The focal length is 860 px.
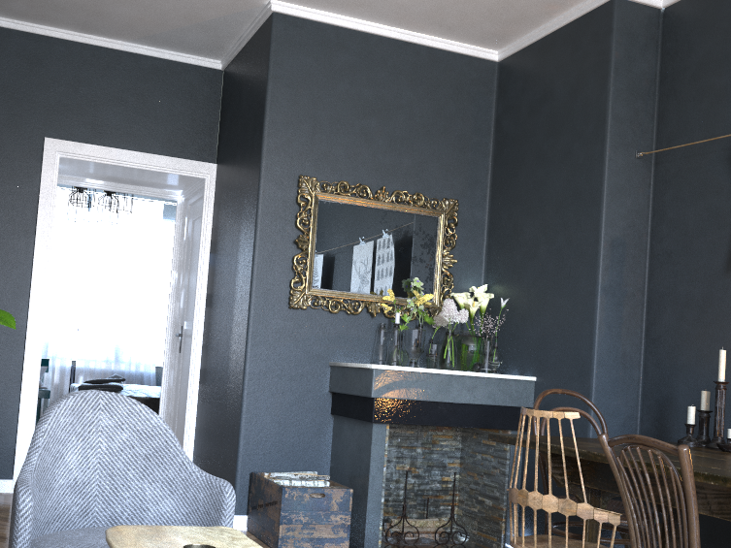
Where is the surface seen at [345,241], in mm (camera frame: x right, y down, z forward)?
(-121, -186, 5054)

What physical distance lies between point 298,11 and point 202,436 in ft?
8.88

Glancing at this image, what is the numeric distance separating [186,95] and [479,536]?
3.47 m

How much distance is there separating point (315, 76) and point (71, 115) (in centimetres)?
171

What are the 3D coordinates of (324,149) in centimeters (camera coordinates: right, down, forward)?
(-24, -72, 507)

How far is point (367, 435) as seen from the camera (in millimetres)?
4511

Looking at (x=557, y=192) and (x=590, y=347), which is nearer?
(x=590, y=347)

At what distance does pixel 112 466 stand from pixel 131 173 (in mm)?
3948

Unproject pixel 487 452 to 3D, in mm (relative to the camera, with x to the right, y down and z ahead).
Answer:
(704, 1031, 4962)

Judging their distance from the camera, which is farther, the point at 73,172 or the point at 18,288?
the point at 73,172

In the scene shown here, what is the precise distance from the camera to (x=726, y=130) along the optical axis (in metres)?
4.20

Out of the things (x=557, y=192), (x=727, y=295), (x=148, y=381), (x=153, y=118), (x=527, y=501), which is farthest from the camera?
(x=148, y=381)

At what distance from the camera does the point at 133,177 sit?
6.34m

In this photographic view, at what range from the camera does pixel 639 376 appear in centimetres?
449

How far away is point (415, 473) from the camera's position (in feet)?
16.7

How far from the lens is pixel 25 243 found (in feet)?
17.8

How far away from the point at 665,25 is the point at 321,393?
2702 mm

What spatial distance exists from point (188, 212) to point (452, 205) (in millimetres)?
2357

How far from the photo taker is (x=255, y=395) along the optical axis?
188 inches

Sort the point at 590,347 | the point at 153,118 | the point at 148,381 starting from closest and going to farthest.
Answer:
the point at 590,347 < the point at 153,118 < the point at 148,381

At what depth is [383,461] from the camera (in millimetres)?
4471

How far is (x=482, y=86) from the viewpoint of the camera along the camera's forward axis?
5537 mm
